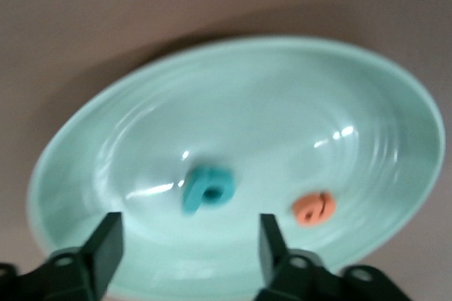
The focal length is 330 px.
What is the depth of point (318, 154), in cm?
17.8
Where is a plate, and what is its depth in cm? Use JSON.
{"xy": [303, 115], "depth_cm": 15.8}
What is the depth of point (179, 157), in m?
0.17
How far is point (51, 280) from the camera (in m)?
0.10
